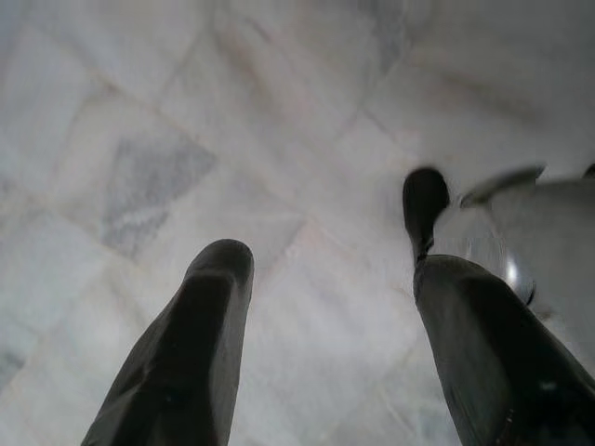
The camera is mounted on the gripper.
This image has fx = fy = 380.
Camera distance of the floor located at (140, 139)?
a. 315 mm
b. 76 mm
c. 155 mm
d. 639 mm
d
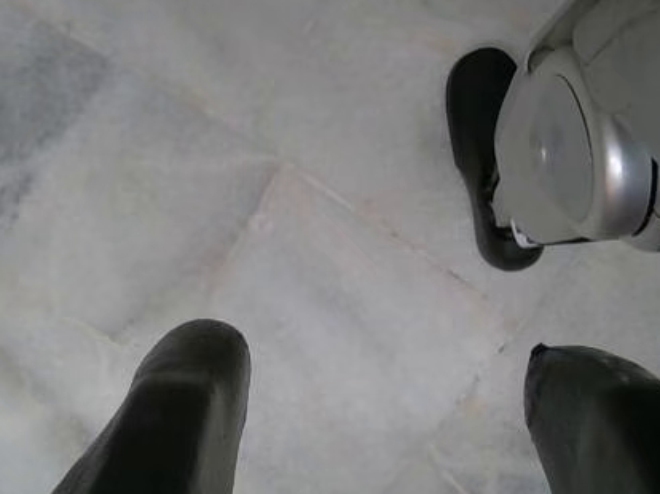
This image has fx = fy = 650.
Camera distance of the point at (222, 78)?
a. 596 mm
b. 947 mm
a
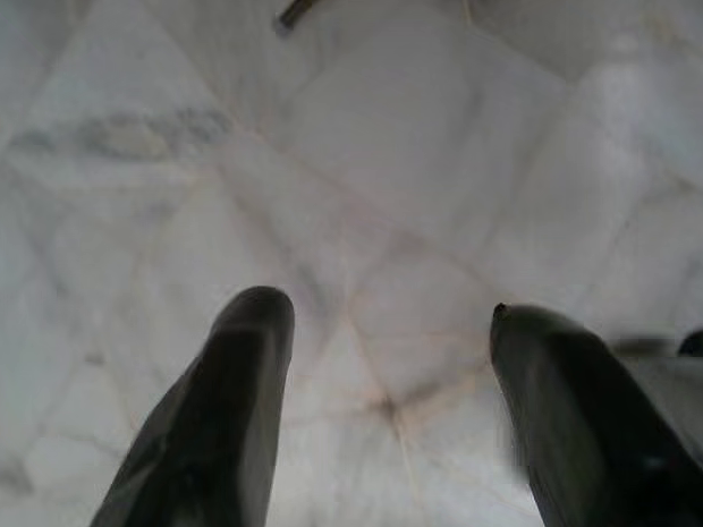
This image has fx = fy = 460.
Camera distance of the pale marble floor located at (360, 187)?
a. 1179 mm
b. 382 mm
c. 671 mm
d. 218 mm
c
